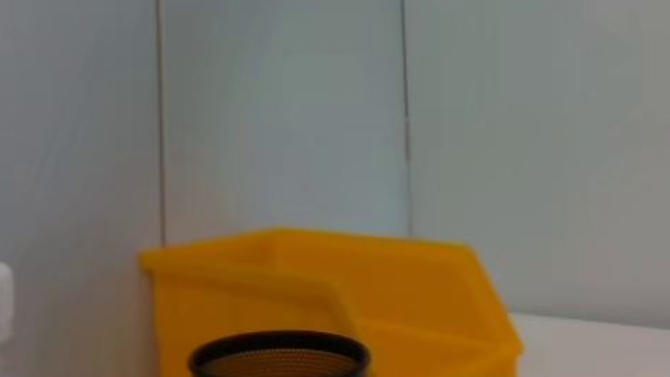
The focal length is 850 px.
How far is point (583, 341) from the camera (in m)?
0.78
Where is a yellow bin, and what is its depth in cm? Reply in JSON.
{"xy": [418, 300], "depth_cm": 59.0}
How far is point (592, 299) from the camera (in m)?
0.86
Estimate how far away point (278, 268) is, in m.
0.68
